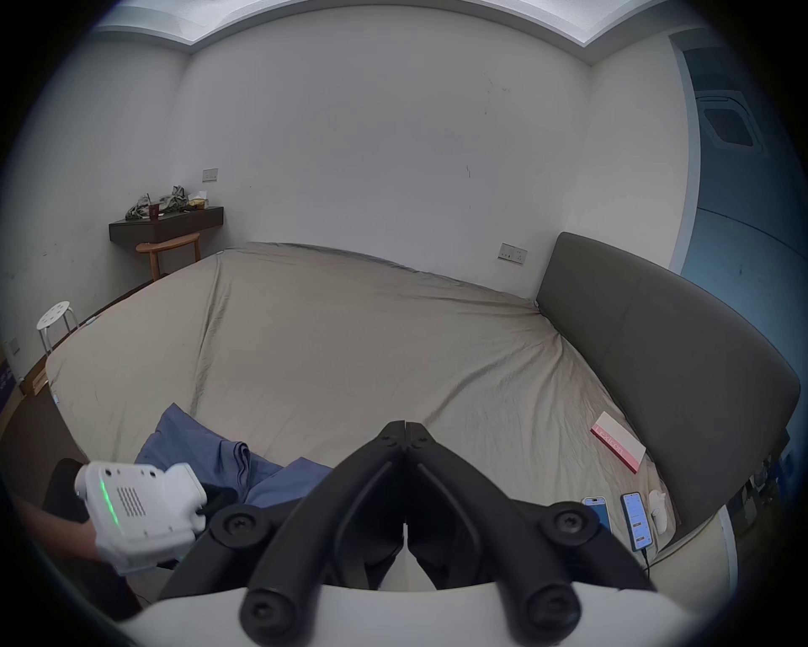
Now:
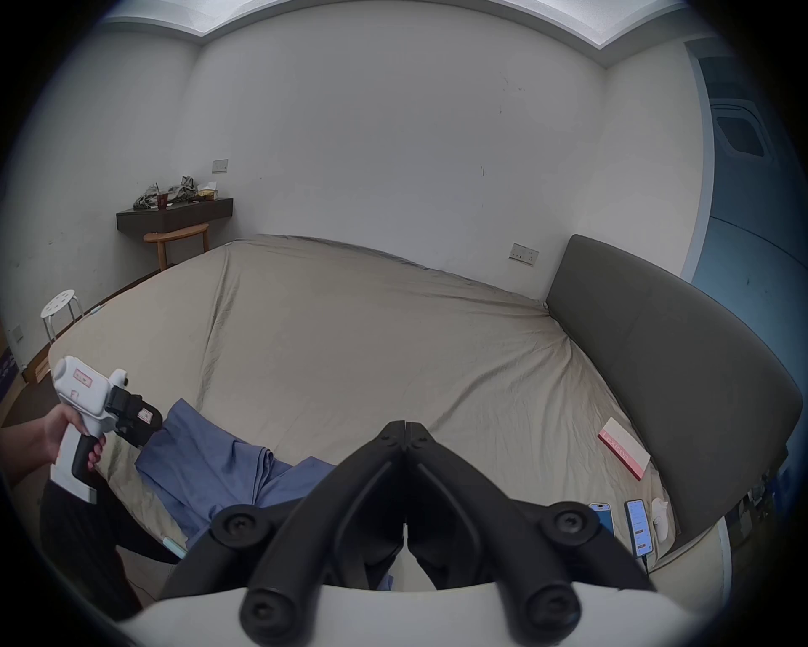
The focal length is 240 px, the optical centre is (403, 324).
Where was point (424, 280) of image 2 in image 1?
[413, 283]
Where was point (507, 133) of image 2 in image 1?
[492, 134]
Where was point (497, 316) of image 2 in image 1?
[487, 316]
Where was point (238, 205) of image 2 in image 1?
[228, 214]
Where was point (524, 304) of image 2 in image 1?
[513, 303]
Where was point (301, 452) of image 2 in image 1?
[292, 453]
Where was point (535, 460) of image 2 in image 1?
[526, 456]
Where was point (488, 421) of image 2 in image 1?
[477, 419]
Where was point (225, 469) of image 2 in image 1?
[216, 471]
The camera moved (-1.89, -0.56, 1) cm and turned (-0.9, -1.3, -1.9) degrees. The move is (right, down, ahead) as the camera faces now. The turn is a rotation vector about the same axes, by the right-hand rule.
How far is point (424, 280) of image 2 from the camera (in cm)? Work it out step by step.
Same point in image 1: (413, 283)
Lens distortion: small
Corrected for the turn = (413, 283) rotated by (0.9, 1.3, 1.9) degrees = (420, 280)
Parallax in x = 420 - 424 = -4 px, too small to triangulate
Depth by eye ≈ 119.7 cm
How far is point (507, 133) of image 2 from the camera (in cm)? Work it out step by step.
Same point in image 1: (492, 134)
Lens distortion: too large to triangulate
Depth by eye ≈ 99.0 cm
